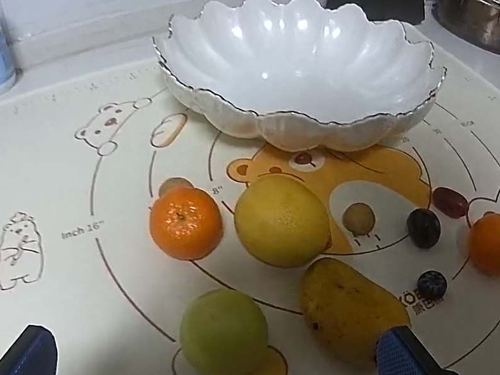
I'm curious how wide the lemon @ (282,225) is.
5.9 centimetres.
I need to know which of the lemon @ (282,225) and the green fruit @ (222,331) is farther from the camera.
The lemon.
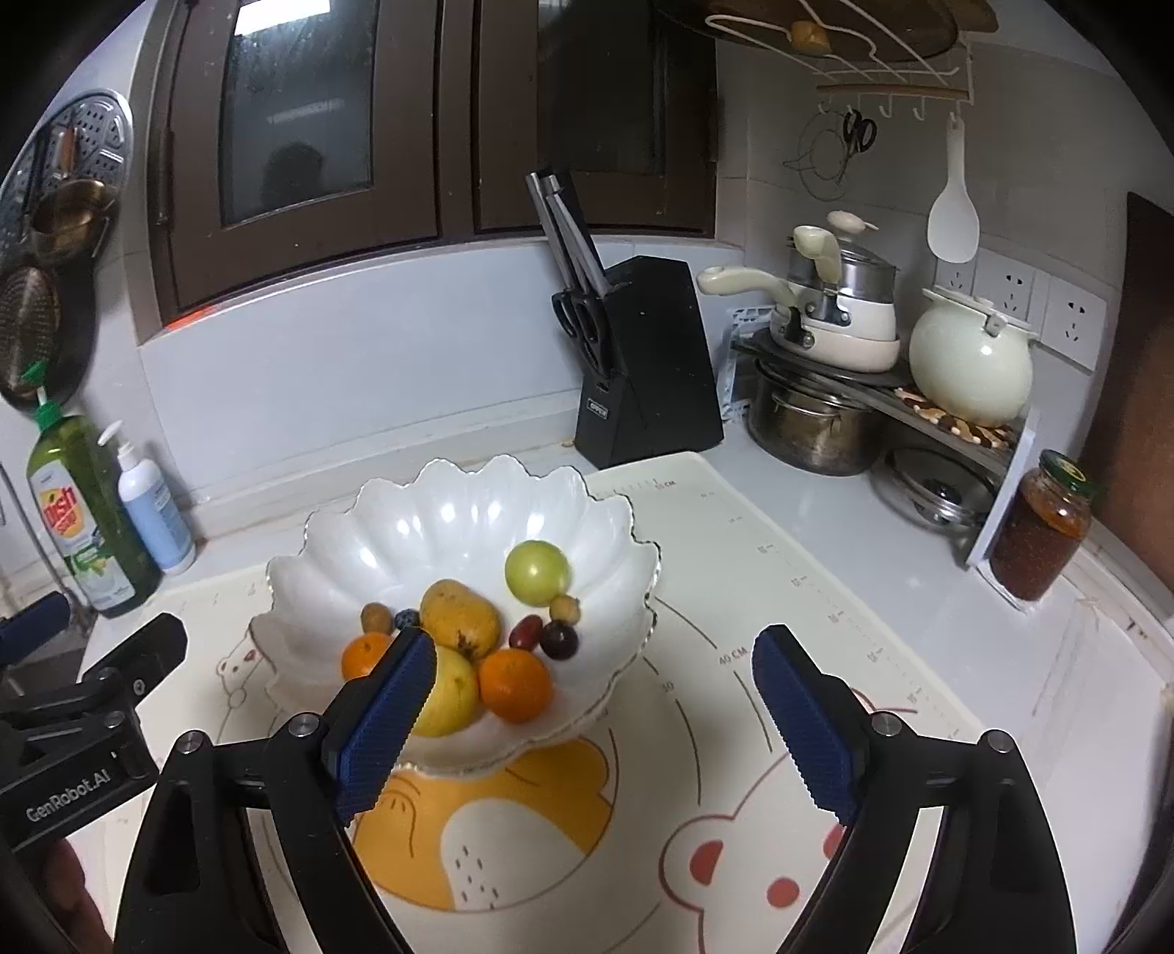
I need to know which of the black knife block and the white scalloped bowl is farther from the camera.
The black knife block.
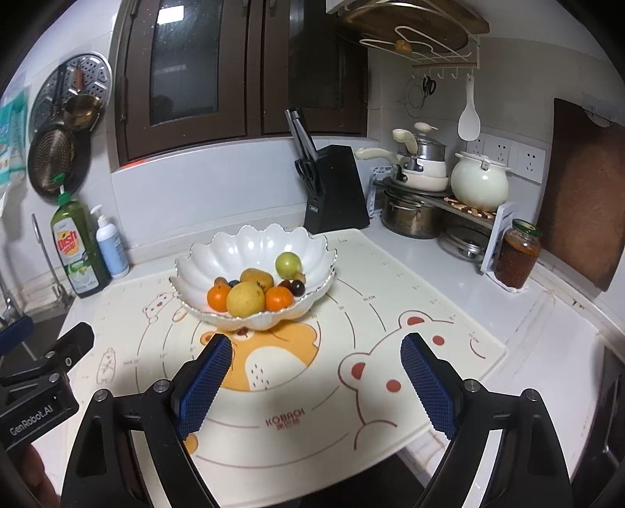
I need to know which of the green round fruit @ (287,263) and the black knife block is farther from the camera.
The black knife block.
